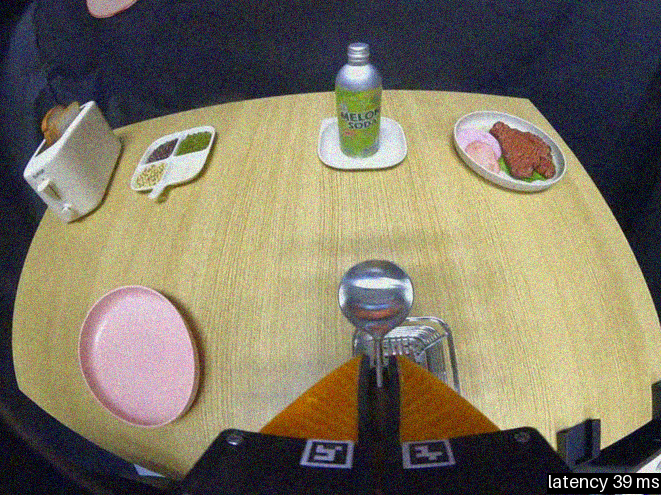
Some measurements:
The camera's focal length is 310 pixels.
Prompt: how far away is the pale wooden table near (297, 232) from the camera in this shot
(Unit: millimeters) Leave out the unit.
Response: 384

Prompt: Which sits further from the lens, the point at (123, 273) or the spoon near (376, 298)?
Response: point at (123, 273)

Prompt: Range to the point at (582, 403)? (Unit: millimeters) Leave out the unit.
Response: 209

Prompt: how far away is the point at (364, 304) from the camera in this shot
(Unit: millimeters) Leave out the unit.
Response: 142

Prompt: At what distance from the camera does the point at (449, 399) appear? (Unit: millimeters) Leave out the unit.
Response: 95

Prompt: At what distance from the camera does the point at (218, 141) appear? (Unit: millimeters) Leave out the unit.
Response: 515

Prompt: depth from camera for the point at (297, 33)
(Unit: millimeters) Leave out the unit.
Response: 489

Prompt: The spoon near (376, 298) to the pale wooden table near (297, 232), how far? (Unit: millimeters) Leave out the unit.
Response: 255

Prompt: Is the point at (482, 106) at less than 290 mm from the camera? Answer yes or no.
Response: no

